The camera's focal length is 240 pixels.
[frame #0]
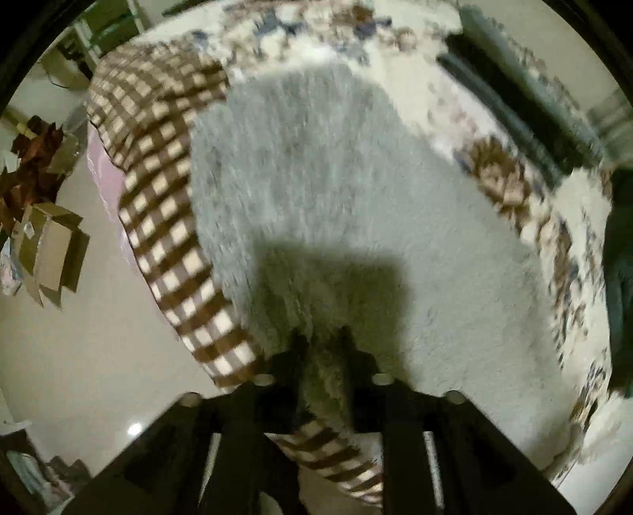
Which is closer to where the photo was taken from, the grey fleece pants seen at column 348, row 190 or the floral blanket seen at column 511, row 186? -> grey fleece pants
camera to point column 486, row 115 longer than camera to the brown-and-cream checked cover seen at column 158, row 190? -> Yes
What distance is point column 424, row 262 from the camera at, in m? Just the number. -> 0.182
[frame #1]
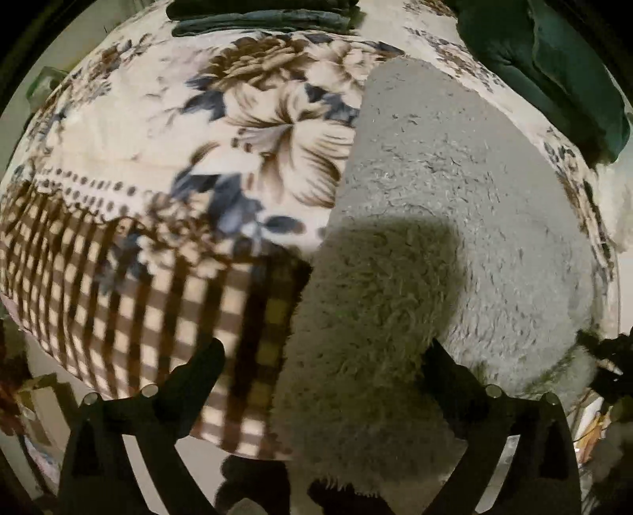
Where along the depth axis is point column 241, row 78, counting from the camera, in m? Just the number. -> 0.202
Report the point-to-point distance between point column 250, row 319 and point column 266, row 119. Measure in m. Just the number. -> 0.179
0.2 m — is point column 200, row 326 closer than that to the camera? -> Yes
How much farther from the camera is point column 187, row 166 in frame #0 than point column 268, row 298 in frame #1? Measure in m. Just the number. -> 0.025
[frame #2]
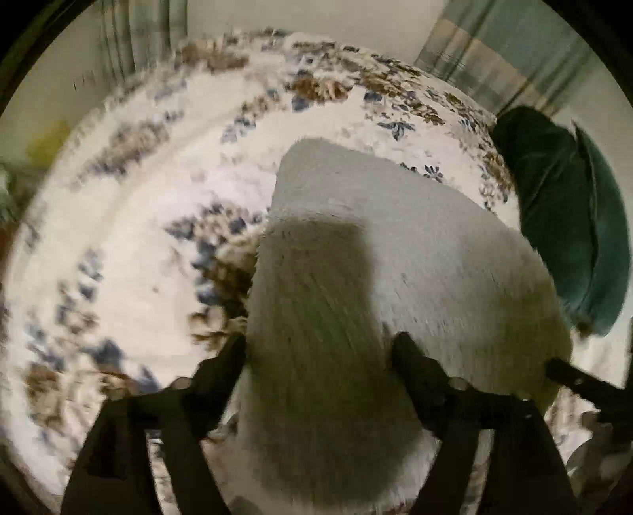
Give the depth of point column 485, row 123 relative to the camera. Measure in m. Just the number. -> 0.661
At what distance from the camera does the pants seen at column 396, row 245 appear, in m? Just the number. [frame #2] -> 0.156
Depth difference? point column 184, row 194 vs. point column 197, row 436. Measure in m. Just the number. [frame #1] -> 0.033
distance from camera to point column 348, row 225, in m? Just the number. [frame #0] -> 0.173
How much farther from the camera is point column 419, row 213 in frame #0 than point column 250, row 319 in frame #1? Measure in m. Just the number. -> 0.025
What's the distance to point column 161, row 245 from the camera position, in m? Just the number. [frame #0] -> 0.183
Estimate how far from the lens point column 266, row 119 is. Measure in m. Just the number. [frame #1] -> 0.194
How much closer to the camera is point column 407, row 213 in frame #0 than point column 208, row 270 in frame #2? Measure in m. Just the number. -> 0.094
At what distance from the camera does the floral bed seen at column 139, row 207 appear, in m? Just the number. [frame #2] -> 0.278
